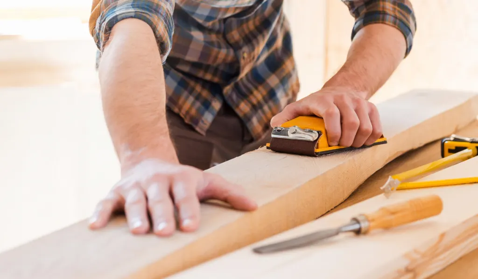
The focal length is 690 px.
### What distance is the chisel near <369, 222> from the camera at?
0.857 meters

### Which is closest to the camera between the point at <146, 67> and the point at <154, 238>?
the point at <154, 238>

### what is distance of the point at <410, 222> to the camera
0.871 meters

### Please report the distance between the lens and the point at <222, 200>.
0.926 meters

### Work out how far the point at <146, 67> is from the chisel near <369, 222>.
0.420 meters

